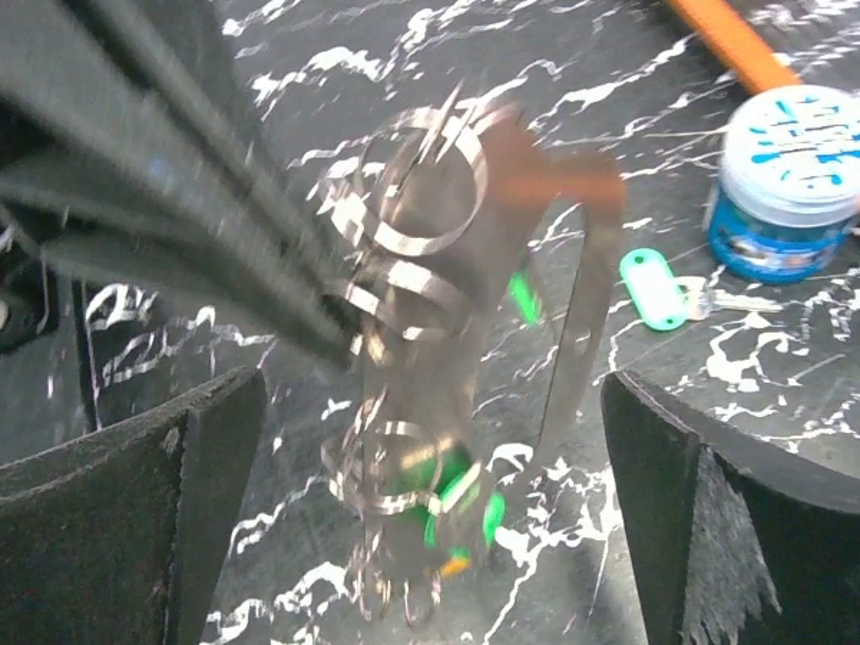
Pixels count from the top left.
Pulling the green tag at (652, 290) toward the side edge of the photo it's closest to: right or left?
Answer:
right
For 'the gripper does not have the green tag at (652, 290) on its ___ side' to be accurate in the camera view, which word goes in the blank, right or left?
Answer:
left
